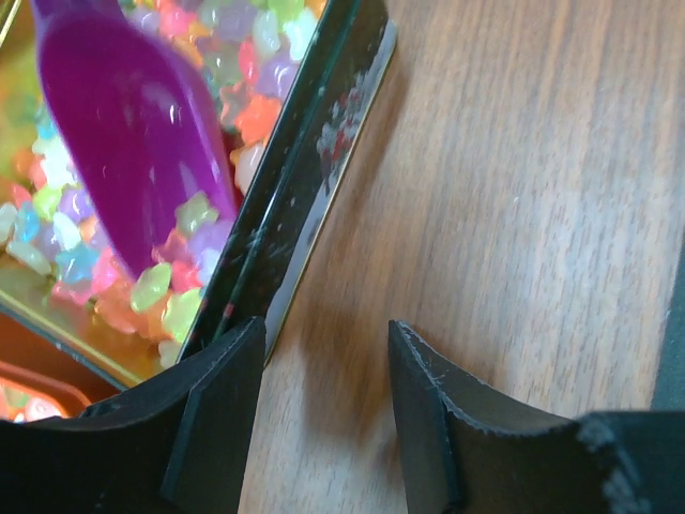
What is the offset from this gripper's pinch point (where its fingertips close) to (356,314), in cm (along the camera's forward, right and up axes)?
(1.6, 1.1, 0.3)

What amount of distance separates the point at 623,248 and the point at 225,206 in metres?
0.14

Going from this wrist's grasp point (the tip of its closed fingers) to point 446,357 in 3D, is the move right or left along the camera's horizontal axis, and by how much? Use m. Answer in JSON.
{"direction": "right", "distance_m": 0.044}

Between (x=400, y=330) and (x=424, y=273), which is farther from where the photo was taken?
(x=424, y=273)

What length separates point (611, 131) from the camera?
14.6cm

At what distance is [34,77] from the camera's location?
0.679 ft

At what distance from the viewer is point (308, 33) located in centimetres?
17.1

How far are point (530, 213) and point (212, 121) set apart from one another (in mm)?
128

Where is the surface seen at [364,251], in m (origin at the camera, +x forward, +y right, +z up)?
(0.168, 0.006, 0.004)

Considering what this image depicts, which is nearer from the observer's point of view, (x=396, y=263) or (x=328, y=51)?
(x=328, y=51)

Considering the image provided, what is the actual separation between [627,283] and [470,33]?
0.370 feet

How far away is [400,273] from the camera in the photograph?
162 millimetres

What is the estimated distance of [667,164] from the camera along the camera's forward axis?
13.9 cm

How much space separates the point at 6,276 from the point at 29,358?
0.176ft

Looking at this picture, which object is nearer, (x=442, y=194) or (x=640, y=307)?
(x=640, y=307)

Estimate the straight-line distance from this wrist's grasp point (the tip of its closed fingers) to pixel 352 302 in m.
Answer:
0.02

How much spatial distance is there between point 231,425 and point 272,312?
0.06 metres

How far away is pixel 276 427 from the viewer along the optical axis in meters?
0.17

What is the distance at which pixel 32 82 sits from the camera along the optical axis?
0.678ft

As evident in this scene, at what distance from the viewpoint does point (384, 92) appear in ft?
0.57

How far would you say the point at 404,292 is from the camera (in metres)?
0.16

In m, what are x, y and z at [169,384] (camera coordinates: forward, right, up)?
(0.086, -0.037, -0.026)

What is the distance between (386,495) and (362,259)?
0.09 meters

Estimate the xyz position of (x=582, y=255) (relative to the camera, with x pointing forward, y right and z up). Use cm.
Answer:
(14.3, 8.0, 0.2)

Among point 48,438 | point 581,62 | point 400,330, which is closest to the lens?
point 48,438

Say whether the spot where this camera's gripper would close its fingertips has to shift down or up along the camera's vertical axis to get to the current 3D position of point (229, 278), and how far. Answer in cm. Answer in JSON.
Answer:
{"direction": "up", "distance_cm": 1.9}

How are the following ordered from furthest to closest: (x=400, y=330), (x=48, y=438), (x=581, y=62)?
(x=581, y=62) > (x=400, y=330) > (x=48, y=438)
